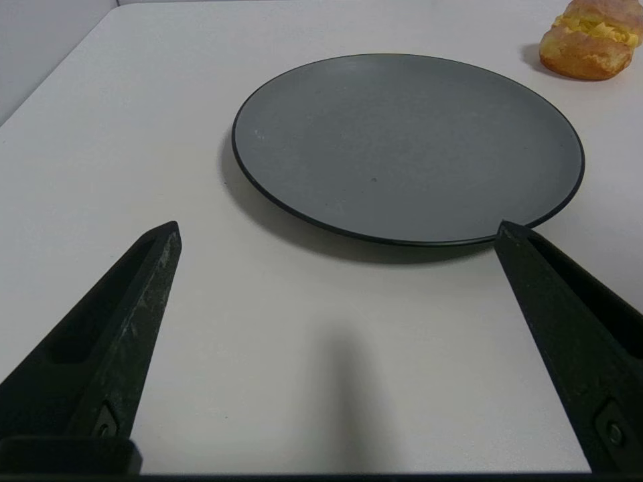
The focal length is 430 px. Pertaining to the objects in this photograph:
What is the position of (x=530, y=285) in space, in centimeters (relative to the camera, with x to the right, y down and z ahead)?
(5.0, 1.1, 10.6)

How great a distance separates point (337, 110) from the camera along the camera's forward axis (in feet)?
1.090

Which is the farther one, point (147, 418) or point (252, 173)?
point (252, 173)

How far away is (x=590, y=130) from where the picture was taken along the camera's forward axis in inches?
13.06

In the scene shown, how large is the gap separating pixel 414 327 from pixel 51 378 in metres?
0.174

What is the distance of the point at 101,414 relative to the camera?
7.0cm

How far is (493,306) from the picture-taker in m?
0.223

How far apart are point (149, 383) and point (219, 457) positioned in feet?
0.157

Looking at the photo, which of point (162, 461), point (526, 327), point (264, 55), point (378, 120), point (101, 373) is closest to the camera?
point (101, 373)

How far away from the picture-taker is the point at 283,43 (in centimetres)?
44.4

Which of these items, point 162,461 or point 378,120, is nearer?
point 162,461

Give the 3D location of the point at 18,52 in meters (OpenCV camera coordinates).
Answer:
(-0.271, -0.169, 0.367)

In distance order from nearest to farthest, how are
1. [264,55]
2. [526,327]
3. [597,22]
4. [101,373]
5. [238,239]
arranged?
[101,373] → [526,327] → [238,239] → [597,22] → [264,55]

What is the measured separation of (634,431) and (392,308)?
150 millimetres

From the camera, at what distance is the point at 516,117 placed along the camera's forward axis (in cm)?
31.9

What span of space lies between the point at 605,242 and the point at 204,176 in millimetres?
251

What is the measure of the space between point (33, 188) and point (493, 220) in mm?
301

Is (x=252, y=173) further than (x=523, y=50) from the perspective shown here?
No

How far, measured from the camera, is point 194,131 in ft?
1.096

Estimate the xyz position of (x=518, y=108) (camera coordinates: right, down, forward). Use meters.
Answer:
(0.145, -0.098, 0.324)

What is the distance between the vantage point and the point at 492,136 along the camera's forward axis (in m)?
0.311

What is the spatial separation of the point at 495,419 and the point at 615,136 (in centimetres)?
25.1

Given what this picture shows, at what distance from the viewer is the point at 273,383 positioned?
7.66 inches
